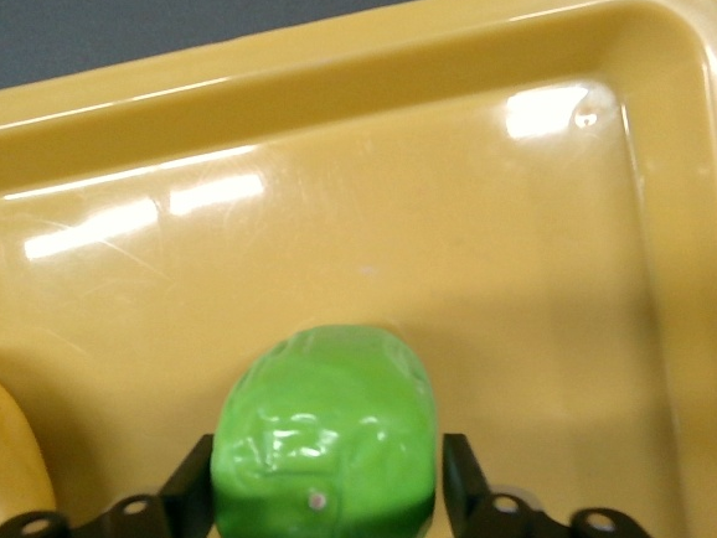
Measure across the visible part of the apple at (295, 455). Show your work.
Actual span ≈ 5.9 cm
Endpoints: (211, 455), (436, 455)
Span in pixels = 436 - 211 = 225 px
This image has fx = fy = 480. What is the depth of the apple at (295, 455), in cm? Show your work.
Depth = focal length × actual span / span in pixels = 480 × 5.9 / 225 = 12.6 cm
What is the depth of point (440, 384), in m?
0.185
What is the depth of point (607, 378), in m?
0.181
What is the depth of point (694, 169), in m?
0.157
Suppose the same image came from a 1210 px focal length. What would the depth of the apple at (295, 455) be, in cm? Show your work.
Depth = focal length × actual span / span in pixels = 1210 × 5.9 / 225 = 31.7 cm
